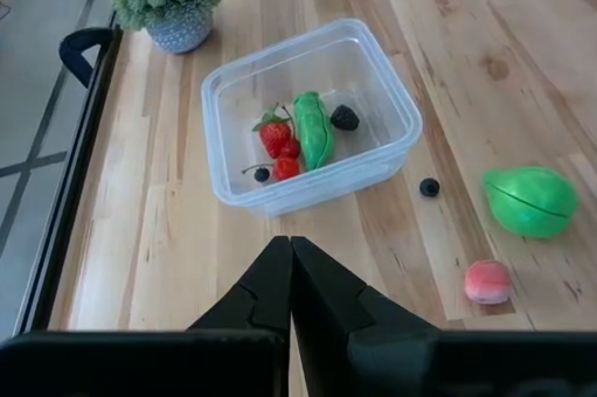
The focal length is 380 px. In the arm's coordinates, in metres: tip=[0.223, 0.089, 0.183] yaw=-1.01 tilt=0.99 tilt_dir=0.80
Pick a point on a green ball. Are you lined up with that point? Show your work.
Green ball: at (532, 196)
Spot straight below the gripper: (372, 366)
Gap right in the image ≈ 0.121 m
Gap up in the image ≈ 0.087 m
Image right, in the arm's axes = (cos(yaw), sin(yaw)) = (cos(-1.01), sin(-1.01)) = (0.532, -0.847)
Image up, in the arm's axes = (-sin(yaw), cos(yaw)) = (0.847, 0.532)
Move = gap right · image right + gap up · image up = 0.121 · (0.532, -0.847) + 0.087 · (0.847, 0.532) = (0.138, -0.056) m
Goal = tip + move = (0.223, 0.089) + (0.138, -0.056) = (0.361, 0.033) m
Length of the move = √(0.138² + (-0.056)²) = 0.149 m
Lined up (within 0.02 m)? 0.149 ≥ 0.02, so no
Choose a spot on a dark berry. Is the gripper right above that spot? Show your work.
Dark berry: at (345, 120)
Spot straight below the gripper: (372, 366)
Gap right in the image ≈ 0.012 m, ignoring height (the point only appears left of the landing spot because of the viewpoint)
Gap up in the image ≈ 0.211 m
Image right, in the arm's axes = (cos(yaw), sin(yaw)) = (cos(-1.01), sin(-1.01)) = (0.532, -0.847)
Image up, in the arm's axes = (-sin(yaw), cos(yaw)) = (0.847, 0.532)
Move = gap right · image right + gap up · image up = 0.012 · (0.532, -0.847) + 0.211 · (0.847, 0.532) = (0.185, 0.102) m
Goal = tip + move = (0.223, 0.089) + (0.185, 0.102) = (0.408, 0.191) m
Length of the move = √(0.185² + 0.102²) = 0.211 m
Lined up (within 0.02 m)? 0.211 ≥ 0.02, so no
